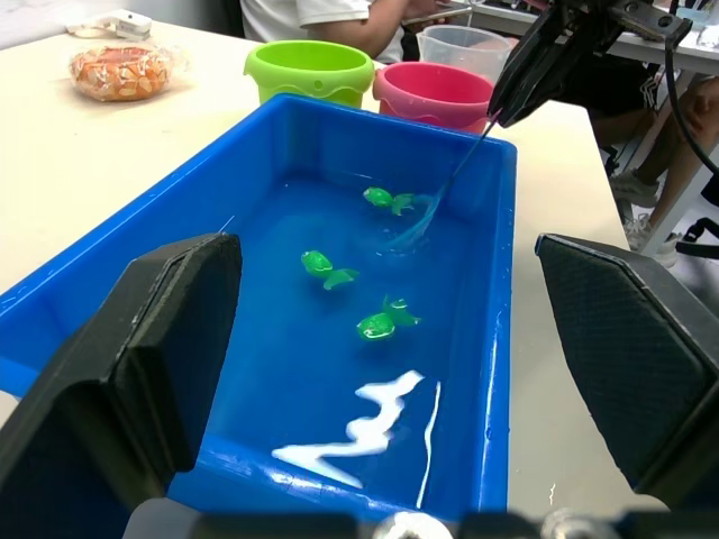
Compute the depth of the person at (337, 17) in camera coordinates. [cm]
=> The person at (337, 17) lies at roughly 85.6 centimeters from the camera.
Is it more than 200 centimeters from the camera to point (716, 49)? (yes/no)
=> No
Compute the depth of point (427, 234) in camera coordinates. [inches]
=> Point (427, 234) appears at a camera distance of 12.8 inches.
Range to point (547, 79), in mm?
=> From where the picture was taken, point (547, 79) is about 269 millimeters away.
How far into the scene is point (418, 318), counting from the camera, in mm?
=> From the lens, point (418, 318) is about 254 millimeters away.
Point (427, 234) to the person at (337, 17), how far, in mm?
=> The distance separating point (427, 234) and the person at (337, 17) is roughly 711 millimeters.
